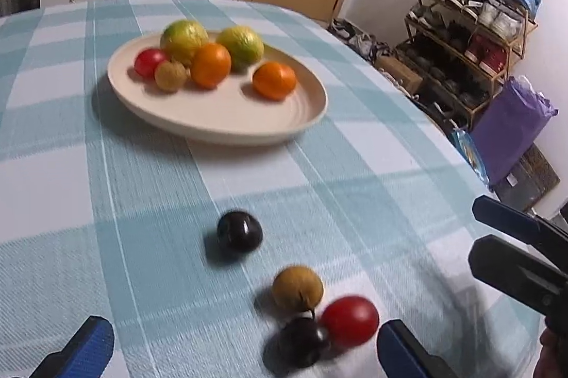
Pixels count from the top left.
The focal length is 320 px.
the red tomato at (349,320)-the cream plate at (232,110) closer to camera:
the red tomato
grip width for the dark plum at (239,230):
2.7 cm
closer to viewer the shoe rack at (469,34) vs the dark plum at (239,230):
the dark plum
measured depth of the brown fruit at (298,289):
17.5 cm
